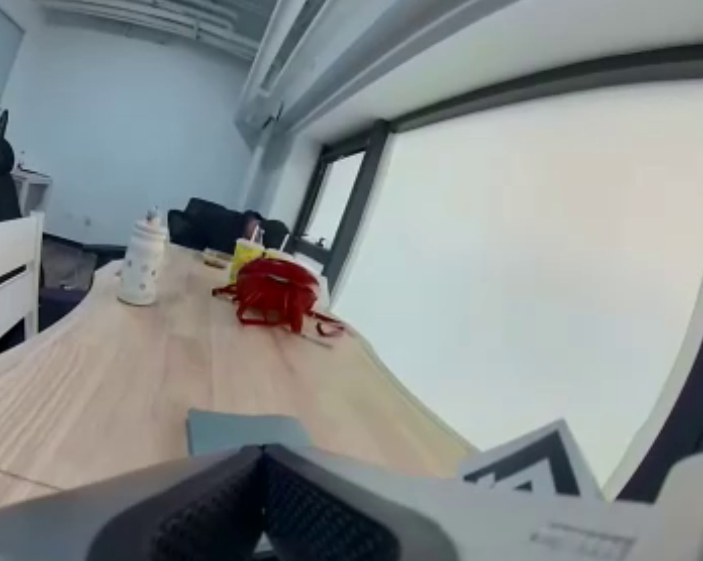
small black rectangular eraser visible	N.
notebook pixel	(x=245, y=430)
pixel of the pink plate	Can't see any pink plate.
